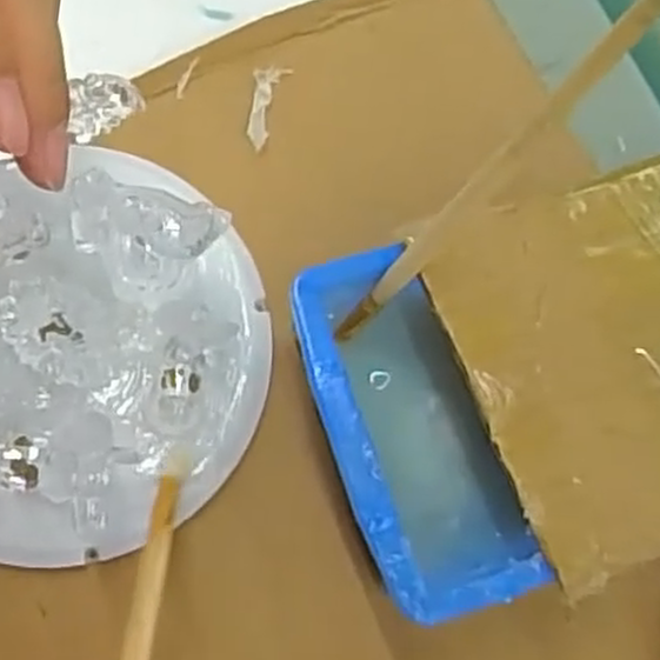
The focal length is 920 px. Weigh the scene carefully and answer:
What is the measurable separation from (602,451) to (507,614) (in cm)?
6.9

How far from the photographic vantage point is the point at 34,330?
0.27 meters

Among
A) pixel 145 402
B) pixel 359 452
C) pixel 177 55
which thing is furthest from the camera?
pixel 177 55

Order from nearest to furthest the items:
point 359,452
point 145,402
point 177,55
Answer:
point 359,452
point 145,402
point 177,55

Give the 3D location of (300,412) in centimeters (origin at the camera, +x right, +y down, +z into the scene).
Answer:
(-1.0, 2.6, 29.6)

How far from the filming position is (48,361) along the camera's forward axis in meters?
0.27

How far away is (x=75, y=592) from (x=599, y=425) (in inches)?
6.16

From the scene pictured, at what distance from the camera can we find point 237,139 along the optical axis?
31.5 centimetres

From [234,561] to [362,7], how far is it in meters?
0.20

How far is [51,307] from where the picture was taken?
267mm

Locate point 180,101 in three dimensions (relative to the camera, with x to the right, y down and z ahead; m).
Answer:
(-0.053, -0.080, 0.314)

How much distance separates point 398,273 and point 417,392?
45mm

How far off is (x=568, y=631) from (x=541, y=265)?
0.376 feet

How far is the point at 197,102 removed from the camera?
314 mm

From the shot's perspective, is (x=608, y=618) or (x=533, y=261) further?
(x=608, y=618)

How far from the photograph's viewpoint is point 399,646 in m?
0.28

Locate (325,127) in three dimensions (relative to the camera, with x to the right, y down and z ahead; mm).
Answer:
(-2, -72, 321)

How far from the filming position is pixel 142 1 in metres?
0.33

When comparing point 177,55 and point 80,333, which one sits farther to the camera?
point 177,55

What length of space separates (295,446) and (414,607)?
0.07 meters

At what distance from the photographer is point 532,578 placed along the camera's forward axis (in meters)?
0.24

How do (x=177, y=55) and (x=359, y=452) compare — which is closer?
(x=359, y=452)

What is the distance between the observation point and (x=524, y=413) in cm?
25.1
